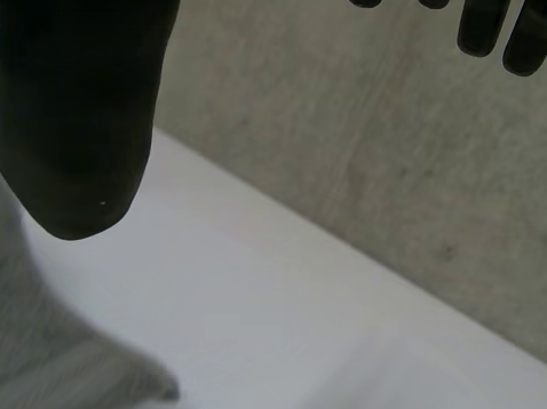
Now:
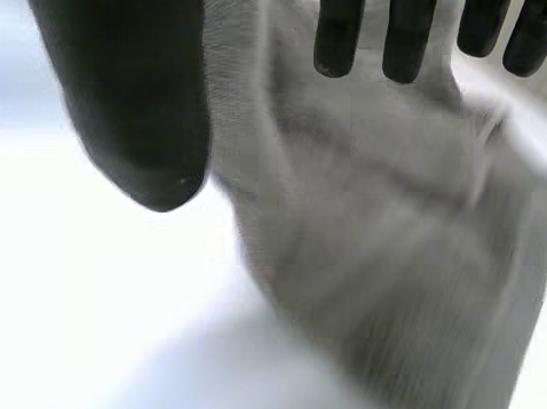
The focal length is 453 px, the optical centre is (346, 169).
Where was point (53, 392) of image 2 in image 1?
out of view
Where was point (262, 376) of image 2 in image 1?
out of view
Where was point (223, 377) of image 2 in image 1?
out of view
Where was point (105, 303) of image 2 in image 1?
out of view
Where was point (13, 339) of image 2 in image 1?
out of view
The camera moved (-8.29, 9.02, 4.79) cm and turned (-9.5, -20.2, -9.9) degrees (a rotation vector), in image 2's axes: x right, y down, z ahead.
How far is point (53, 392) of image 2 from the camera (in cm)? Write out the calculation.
Match in image 1: out of view, so can't triangulate
Estimated depth ≈ 22.8 cm
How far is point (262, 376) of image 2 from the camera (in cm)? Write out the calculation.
Match in image 1: out of view, so can't triangulate
Estimated depth ≈ 26.5 cm
